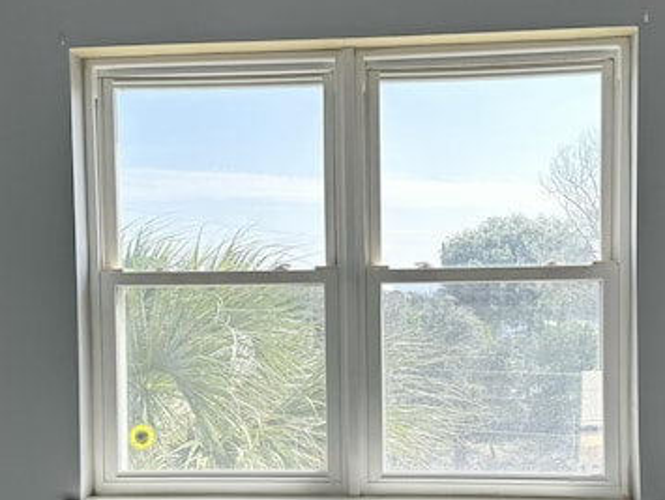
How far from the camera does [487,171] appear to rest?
2.68 meters

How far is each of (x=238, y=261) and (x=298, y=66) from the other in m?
0.69

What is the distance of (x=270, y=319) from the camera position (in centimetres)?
275

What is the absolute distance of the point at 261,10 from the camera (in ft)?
8.86

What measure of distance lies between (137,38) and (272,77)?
46 centimetres

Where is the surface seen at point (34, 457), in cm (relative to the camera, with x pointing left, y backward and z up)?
(101, -273, -71)

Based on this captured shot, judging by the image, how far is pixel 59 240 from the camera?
2.76 m

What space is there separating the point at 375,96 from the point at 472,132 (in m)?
0.35

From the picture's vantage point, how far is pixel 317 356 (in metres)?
2.72

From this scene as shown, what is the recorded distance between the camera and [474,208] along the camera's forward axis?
2.68m

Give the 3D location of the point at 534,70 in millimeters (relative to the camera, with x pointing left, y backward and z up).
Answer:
(-666, -2668, 587)

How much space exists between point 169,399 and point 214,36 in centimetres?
123

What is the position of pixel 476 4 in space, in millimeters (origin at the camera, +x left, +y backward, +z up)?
(-458, -2592, 770)

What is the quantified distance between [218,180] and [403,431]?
3.52 feet

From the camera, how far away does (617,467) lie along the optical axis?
8.33ft

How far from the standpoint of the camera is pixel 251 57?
9.18 ft

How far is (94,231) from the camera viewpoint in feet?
9.27

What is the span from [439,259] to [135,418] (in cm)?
119
